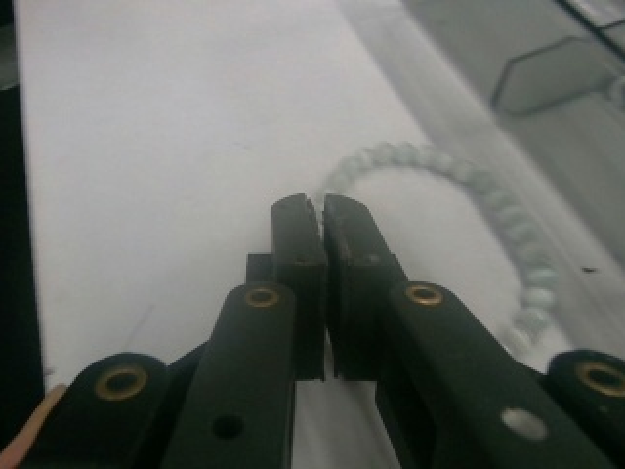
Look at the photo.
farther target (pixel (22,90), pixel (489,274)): pixel (22,90)
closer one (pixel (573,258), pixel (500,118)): pixel (573,258)
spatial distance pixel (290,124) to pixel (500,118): 2.5 inches
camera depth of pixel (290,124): 5.2 inches
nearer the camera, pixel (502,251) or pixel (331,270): pixel (331,270)
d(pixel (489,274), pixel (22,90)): 6.6 inches
